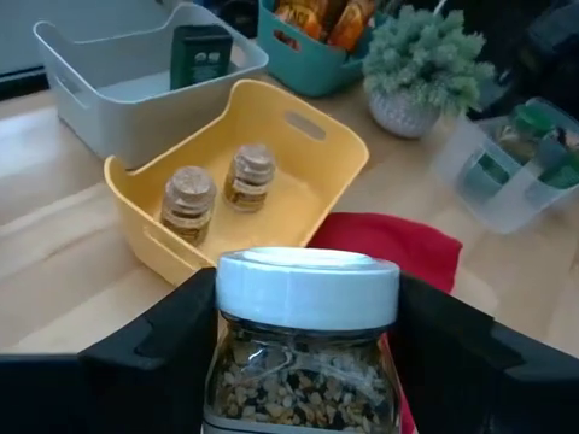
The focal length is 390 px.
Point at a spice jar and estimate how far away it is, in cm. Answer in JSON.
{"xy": [305, 295], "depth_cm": 7.7}
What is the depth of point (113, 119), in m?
0.316
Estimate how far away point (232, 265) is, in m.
0.086
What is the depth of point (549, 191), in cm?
38.7
